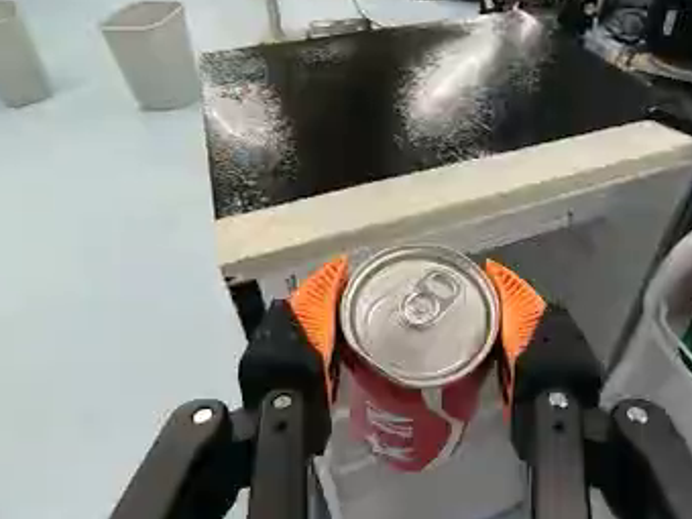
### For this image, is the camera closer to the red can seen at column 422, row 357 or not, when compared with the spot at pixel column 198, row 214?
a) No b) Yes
b

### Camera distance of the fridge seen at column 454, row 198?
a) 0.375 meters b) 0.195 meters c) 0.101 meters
a

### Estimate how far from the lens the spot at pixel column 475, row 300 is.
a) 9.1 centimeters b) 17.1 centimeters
b

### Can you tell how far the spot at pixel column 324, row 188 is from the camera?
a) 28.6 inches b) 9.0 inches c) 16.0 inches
c

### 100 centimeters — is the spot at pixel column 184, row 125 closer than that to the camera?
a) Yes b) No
b

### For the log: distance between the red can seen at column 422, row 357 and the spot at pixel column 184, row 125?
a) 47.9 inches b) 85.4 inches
b

